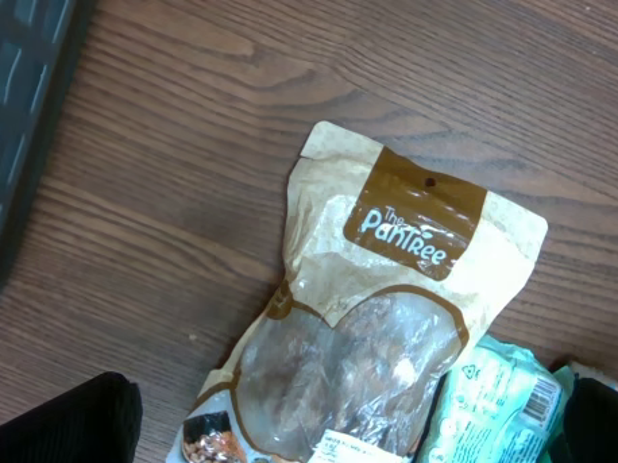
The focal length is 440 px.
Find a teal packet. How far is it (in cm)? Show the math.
Pixel: (497, 413)
Edge pixels: (437, 404), (546, 444)
Apparent span = sqrt((546 - 437)^2 + (444 - 404)^2) = 116 px
Real span ≈ 7.3 cm
Depth = focal length * real span / apparent span = 440 * 7.3 / 116 = 27.7 cm
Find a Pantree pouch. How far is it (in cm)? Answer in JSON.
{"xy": [409, 247], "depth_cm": 25.1}
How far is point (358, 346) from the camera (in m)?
0.244
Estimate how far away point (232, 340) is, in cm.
27.6
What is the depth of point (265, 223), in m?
0.274
